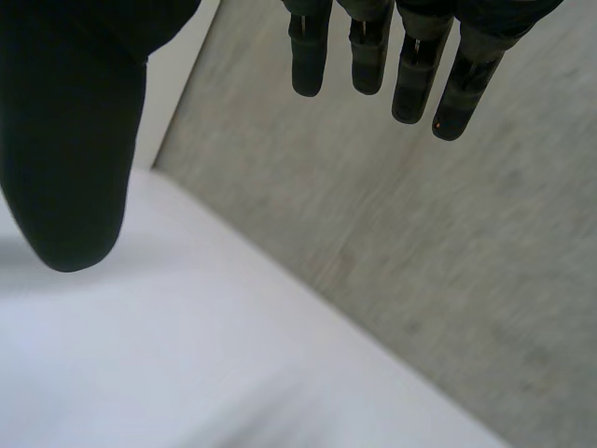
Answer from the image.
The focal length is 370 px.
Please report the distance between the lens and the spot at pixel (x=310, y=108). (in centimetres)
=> 79.3 cm
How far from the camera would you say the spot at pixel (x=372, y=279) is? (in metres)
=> 0.734 m
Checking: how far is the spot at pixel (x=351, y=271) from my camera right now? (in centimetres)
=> 75.6 cm
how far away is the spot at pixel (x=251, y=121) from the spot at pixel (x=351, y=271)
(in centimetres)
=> 41.5 cm
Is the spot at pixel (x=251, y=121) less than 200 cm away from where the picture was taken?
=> Yes
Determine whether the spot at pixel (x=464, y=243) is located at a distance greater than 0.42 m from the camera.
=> Yes
